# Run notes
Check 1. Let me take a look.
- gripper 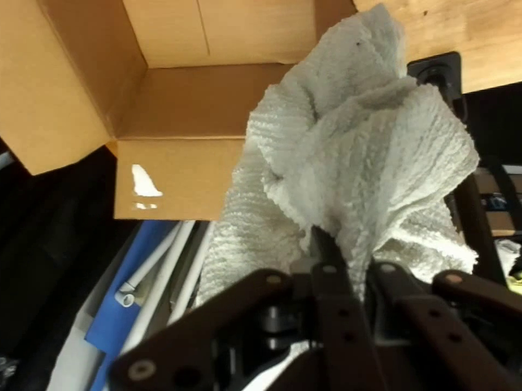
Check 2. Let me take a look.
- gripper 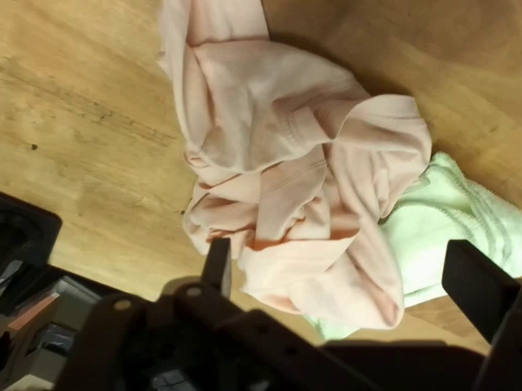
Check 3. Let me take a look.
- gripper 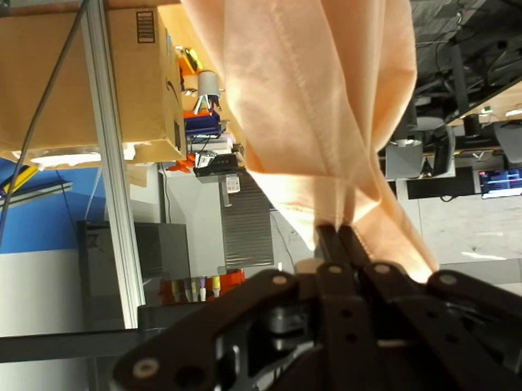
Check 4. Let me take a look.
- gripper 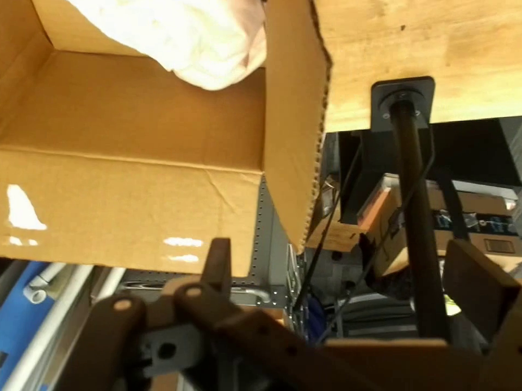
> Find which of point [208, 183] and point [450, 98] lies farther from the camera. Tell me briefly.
Farther: point [450, 98]
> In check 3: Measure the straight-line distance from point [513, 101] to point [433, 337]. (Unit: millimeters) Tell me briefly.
I get 3290 millimetres.
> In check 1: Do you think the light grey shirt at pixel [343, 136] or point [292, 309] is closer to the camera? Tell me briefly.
It looks like point [292, 309] is nearer.
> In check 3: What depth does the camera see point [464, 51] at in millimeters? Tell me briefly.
Roughly 3443 millimetres from the viewpoint.
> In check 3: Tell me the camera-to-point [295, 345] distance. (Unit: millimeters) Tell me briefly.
About 124 millimetres.
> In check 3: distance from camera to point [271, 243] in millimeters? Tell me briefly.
Maybe 3489 millimetres.
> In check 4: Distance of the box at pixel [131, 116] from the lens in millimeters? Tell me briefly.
Somewhere near 429 millimetres.
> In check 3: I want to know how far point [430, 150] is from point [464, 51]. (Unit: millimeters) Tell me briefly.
Roughly 1212 millimetres in a straight line.
